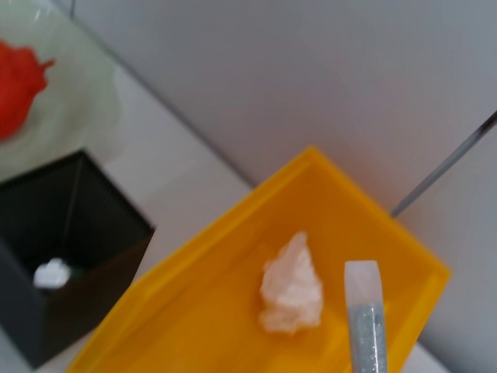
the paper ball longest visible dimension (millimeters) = 75
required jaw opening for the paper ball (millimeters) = 48
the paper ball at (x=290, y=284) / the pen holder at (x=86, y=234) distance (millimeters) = 156
